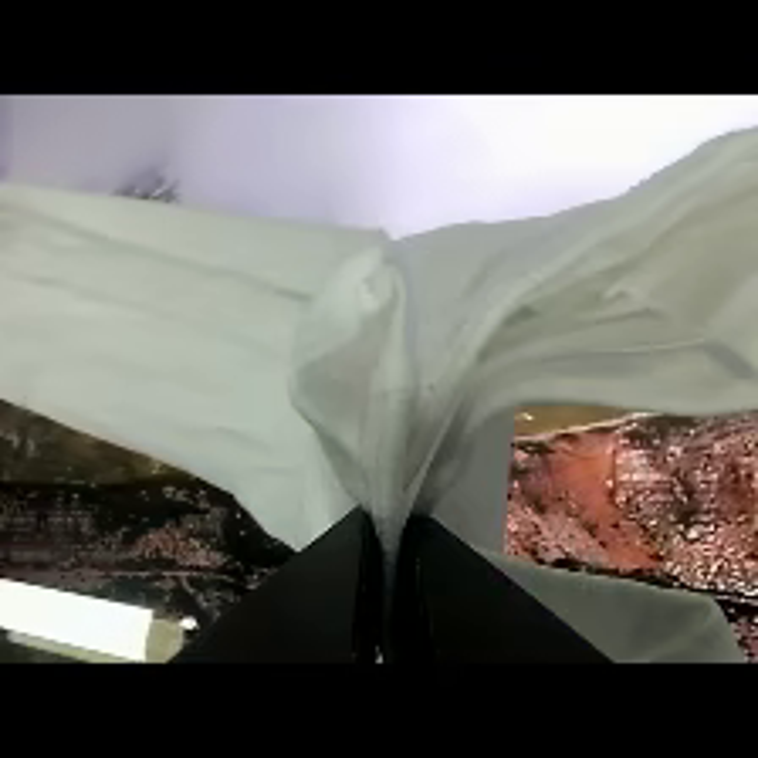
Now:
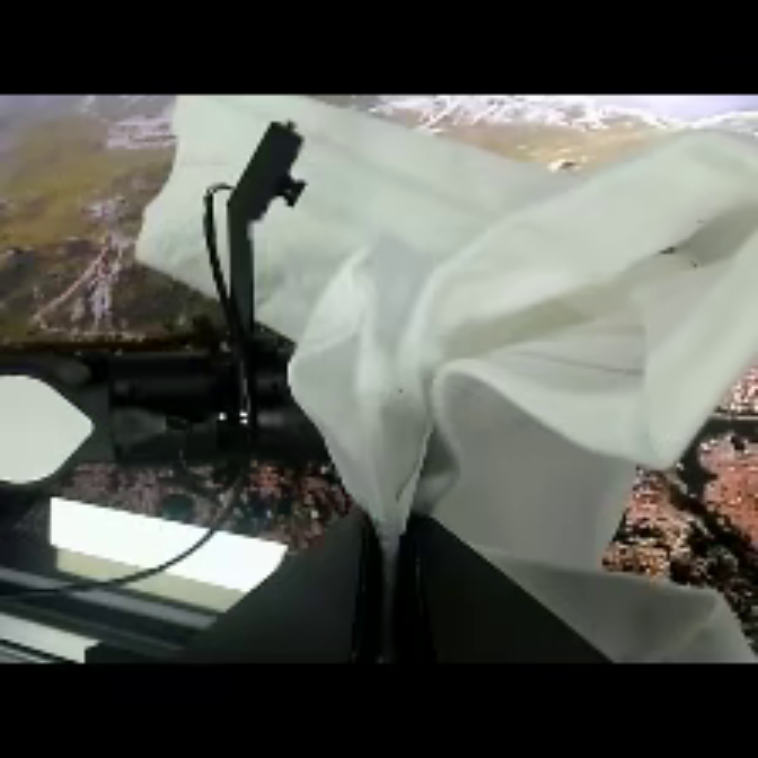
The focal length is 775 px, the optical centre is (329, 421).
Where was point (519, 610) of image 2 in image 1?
on the gripper
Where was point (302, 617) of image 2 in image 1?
on the gripper
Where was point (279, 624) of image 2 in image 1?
on the gripper
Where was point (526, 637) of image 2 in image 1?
on the gripper
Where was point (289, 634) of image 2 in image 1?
on the gripper
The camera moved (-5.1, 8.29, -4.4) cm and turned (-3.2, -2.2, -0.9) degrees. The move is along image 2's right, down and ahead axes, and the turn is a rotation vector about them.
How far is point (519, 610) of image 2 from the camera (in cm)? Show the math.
Same point in image 1: it moves with the camera, so can't triangulate
Depth by eye ≈ 11.8 cm
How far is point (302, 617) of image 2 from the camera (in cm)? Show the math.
Same point in image 1: it moves with the camera, so can't triangulate
Depth by eye ≈ 11.3 cm
